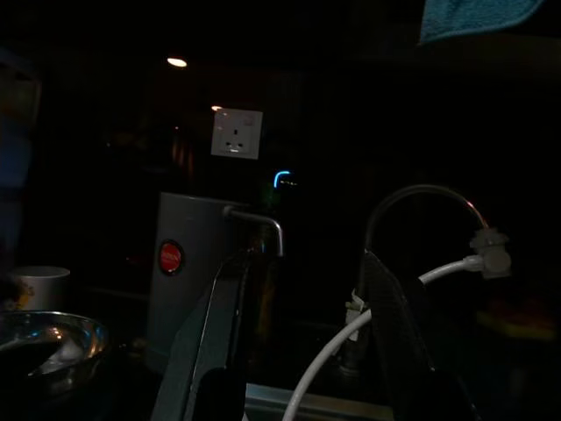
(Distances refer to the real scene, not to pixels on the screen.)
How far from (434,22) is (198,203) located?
31.7cm

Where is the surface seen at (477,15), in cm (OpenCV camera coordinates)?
(15.2, -14.5, 26.8)

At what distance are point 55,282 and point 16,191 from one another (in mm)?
152

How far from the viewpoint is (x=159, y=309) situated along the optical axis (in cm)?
46.1

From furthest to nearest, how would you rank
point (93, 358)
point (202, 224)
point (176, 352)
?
point (202, 224) > point (93, 358) > point (176, 352)

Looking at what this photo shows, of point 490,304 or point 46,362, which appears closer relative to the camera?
point 46,362

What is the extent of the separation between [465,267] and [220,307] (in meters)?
0.424

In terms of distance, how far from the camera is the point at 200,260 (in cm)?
44.8

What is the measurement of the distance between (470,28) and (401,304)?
277mm

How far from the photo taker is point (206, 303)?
8.0 centimetres

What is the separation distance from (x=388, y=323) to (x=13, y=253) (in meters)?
0.643

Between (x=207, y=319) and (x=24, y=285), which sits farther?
(x=24, y=285)

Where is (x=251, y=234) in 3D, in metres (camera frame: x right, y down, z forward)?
(-0.040, 0.043, 0.502)

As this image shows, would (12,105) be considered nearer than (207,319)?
No

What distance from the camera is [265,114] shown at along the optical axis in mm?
586

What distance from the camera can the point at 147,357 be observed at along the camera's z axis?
469 mm

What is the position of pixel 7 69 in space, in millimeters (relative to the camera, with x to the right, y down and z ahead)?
(-398, -196, 515)

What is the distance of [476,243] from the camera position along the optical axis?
445mm

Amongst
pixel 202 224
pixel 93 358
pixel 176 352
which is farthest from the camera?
pixel 202 224

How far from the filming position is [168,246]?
45.1 centimetres

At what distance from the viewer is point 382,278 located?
92 mm

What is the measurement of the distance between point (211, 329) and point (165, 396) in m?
0.015

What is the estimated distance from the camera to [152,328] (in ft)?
1.532
